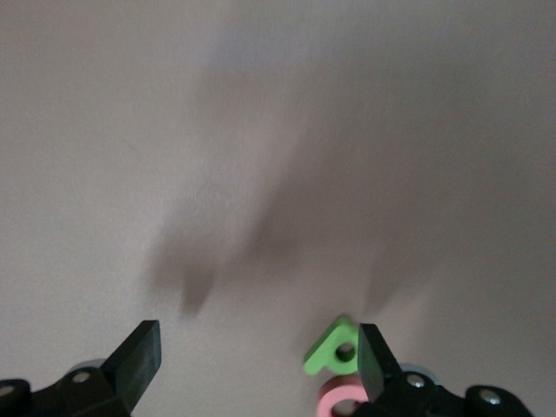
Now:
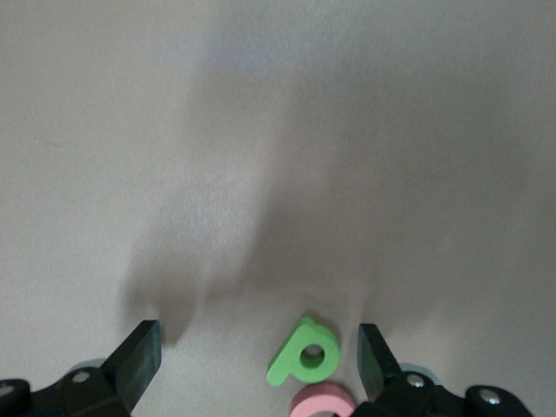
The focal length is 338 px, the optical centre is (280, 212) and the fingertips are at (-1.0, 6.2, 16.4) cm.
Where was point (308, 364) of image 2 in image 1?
[340, 359]
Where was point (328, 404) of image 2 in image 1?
[355, 393]
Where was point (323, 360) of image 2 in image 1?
[354, 357]
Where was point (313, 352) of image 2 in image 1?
[345, 349]
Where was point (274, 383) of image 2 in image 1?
[310, 373]
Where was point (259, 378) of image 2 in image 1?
[295, 367]
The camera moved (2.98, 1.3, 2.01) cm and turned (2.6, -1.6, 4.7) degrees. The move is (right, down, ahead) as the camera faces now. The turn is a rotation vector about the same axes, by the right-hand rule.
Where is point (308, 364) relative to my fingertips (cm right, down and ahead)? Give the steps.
In image 1: (340, 359)
Lens distortion: small
Corrected for the turn = (340, 359) rotated by (-2.6, 1.6, -4.7) degrees = (364, 373)
Parallax in x = 364 - 308 = 56 px
Pixels from centre = 364 - 280 = 84 px
Depth = (focal length * move right - pixels from centre * move ahead) / parallax = (338 * 2.98 - 84 * 2.01) / 56 = (1007.24 - 168.84) / 56 = 838.4 / 56 = 15.0 cm
Right of the camera = (x - centre x) * depth / focal length = (308 - 280) * 15.0 / 338 = 1.2 cm
Down from the camera = (y - centre y) * depth / focal length = (364 - 212) * 15.0 / 338 = 6.7 cm
Offset = (right, down, depth) - fingertips = (1.2, 6.7, 15.0) - (-1.0, 6.2, 16.4) = (2.2, 0.5, -1.4) cm
If I closed now, would that point be between the fingertips? maybe
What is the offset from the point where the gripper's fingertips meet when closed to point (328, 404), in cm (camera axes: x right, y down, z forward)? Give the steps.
In image 1: (355, 393)
Lens distortion: small
Corrected for the turn = (355, 393) rotated by (-2.6, 1.6, -4.7) degrees = (383, 407)
Parallax in x = 383 - 328 = 55 px
Pixels from centre = 383 - 280 = 103 px
Depth = (focal length * move right - pixels from centre * move ahead) / parallax = (338 * 2.98 - 103 * 2.01) / 55 = (1007.24 - 207.03) / 55 = 800.21 / 55 = 14.5 cm
Right of the camera = (x - centre x) * depth / focal length = (328 - 280) * 14.5 / 338 = 2.1 cm
Down from the camera = (y - centre y) * depth / focal length = (404 - 212) * 14.5 / 338 = 8.2 cm
Offset = (right, down, depth) - fingertips = (2.1, 8.2, 14.5) - (-1.0, 6.2, 16.4) = (3.1, 2.0, -1.9) cm
If I closed now, would that point be between the fingertips? no
